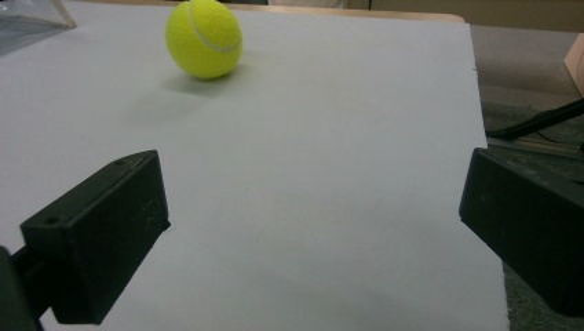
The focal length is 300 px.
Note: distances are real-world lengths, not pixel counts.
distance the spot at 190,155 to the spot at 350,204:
11 cm.
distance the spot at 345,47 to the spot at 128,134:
22 cm.
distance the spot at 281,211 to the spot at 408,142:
10 cm.
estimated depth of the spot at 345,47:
31 cm.
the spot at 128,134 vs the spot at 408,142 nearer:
The spot at 408,142.
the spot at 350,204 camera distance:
16 cm.
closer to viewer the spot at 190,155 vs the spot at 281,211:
The spot at 281,211.
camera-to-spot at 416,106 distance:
22 cm.
